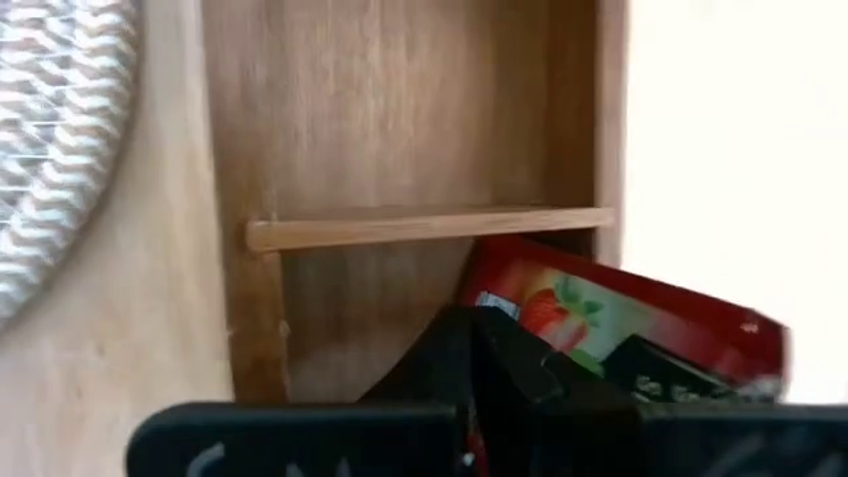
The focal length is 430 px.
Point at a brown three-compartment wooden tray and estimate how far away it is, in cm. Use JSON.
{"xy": [416, 114], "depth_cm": 11.6}
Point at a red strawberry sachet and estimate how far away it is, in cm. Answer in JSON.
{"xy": [679, 345], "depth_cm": 8.0}
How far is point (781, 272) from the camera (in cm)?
20.8
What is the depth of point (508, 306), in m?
0.105
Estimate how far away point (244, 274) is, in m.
0.088
